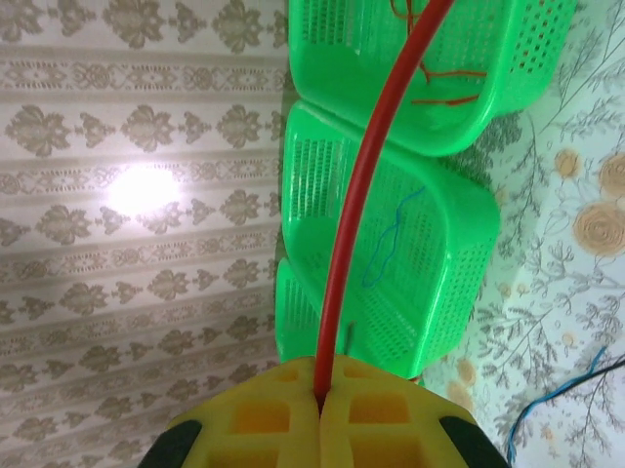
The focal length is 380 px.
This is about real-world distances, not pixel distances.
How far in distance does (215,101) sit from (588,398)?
563 millimetres

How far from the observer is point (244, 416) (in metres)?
0.07

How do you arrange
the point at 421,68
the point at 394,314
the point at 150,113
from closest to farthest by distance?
the point at 421,68 < the point at 394,314 < the point at 150,113

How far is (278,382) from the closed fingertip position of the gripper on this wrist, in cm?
1.8

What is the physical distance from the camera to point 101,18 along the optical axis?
0.47 meters

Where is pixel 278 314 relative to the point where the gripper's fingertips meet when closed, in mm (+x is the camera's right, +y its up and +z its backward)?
(-74, -125, -667)

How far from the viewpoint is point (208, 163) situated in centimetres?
61.2

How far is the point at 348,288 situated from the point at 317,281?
0.05 m

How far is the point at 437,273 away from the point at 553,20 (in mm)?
192

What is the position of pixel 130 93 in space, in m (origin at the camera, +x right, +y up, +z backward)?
(-0.256, 0.195, -0.523)

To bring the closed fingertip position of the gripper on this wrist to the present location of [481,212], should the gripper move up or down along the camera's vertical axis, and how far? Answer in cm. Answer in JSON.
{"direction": "up", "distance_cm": 5.4}

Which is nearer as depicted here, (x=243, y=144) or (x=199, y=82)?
(x=199, y=82)

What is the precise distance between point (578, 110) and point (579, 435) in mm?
261

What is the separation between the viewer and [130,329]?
0.70 metres

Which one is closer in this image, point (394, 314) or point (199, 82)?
point (394, 314)

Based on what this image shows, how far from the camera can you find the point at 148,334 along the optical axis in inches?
28.42

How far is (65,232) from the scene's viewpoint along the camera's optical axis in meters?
0.57

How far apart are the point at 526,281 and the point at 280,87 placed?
0.45 meters

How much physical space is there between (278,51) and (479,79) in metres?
0.33

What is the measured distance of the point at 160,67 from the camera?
0.52m

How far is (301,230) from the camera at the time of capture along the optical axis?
2.130ft

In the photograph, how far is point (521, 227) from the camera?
33.6 cm

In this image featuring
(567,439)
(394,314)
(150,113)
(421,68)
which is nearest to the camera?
(567,439)

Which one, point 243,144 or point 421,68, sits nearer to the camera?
point 421,68

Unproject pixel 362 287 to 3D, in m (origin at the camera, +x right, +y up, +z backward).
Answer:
(0.069, -0.078, -0.558)

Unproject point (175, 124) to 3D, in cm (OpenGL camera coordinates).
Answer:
(-20.8, 16.3, -56.5)

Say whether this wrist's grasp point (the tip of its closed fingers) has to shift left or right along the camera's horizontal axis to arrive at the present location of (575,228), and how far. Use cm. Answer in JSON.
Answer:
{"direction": "right", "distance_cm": 20.0}
